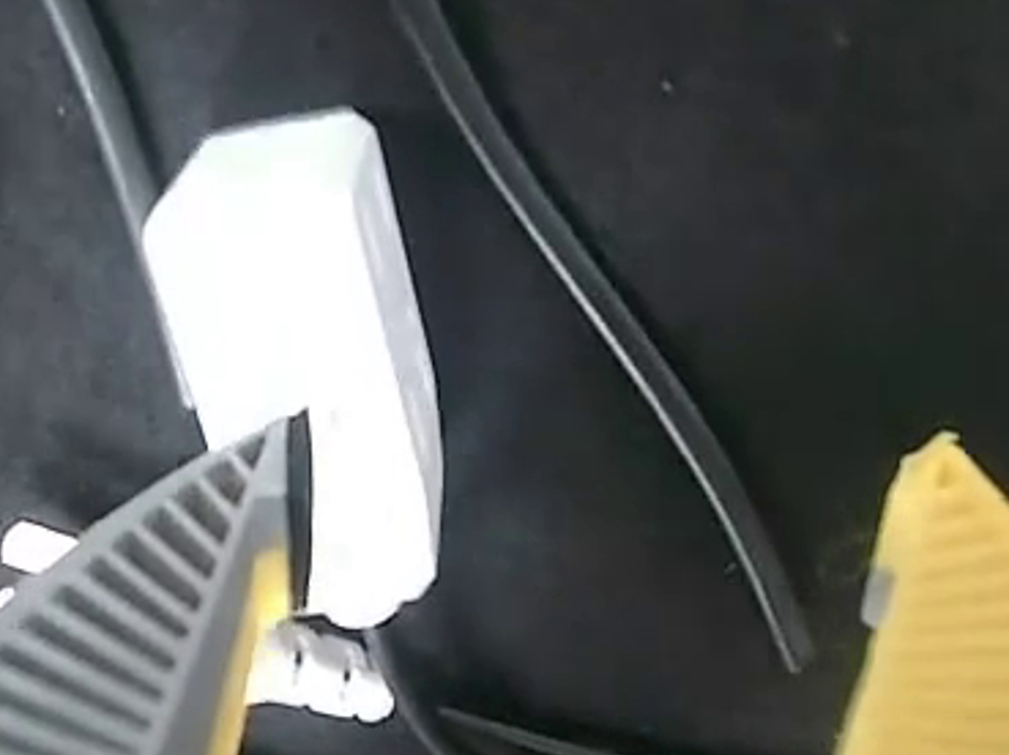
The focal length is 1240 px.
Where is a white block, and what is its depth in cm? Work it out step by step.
Position in the image: (302, 335)
Opposite edges: (244, 128), (363, 628)
Size in the image = sqrt((363 - 244)^2 + (628 - 128)^2) = 514 px
Actual size: about 5.6 cm
Depth = focal length * actual size / size in the image = 1240 * 5.6 / 514 = 13.5 cm
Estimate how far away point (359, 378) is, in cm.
12.4
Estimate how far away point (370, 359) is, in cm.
12.4
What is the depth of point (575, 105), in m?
0.14
